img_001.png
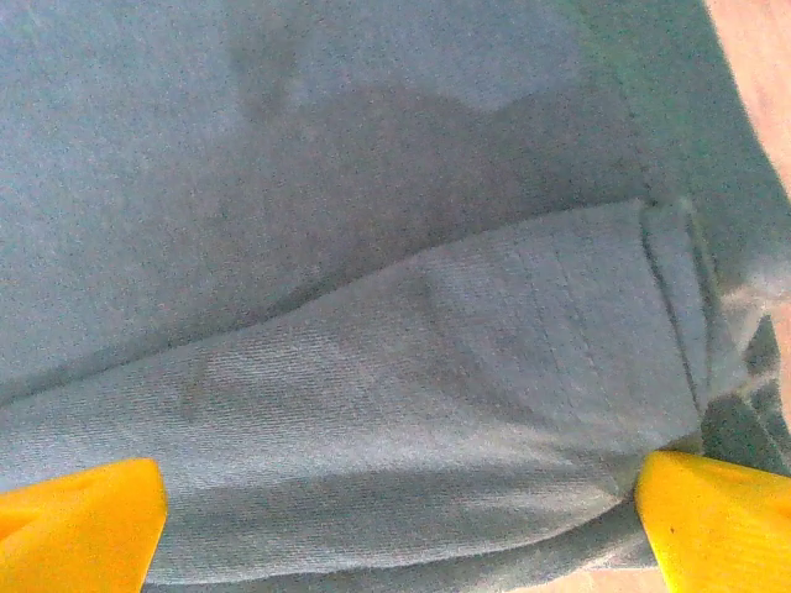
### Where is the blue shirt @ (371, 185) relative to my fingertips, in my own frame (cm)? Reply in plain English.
Looks like 0.6 cm left, 5.0 cm up and 3.0 cm forward.

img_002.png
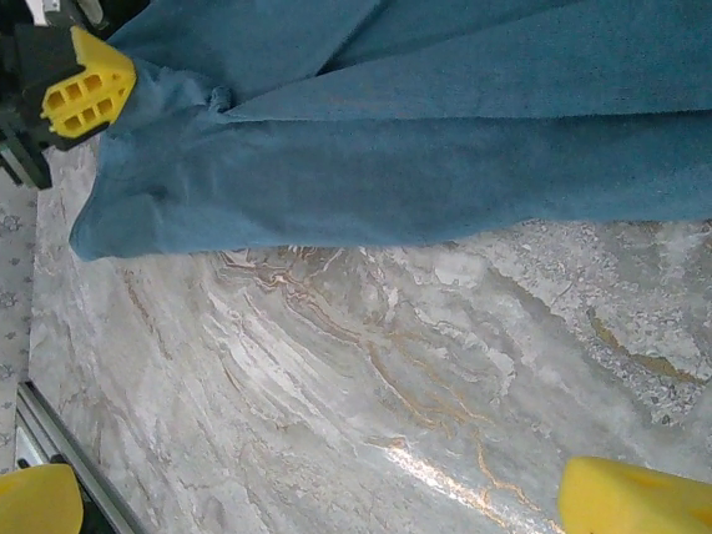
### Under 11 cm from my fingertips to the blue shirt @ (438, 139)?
nope

